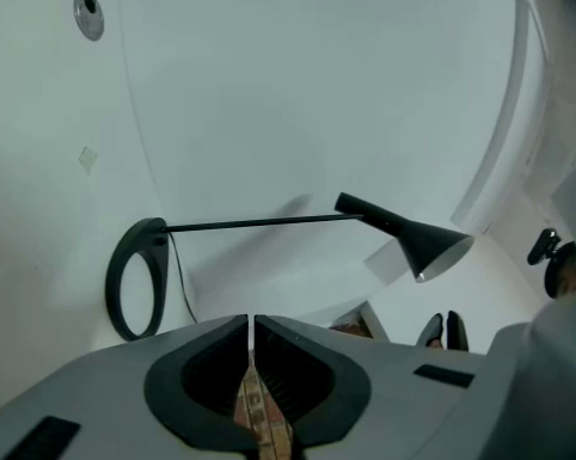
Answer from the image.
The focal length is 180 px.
| depth reading for point [175, 212] | 12.8 inches |
| lens-to-point [319, 83] distance | 10.0 inches |
| closer: point [227, 216] or point [300, 345] | point [300, 345] |
| measured depth of point [140, 230] | 7.1 inches |
| point [273, 293] depth (from camera) | 22.8 inches |
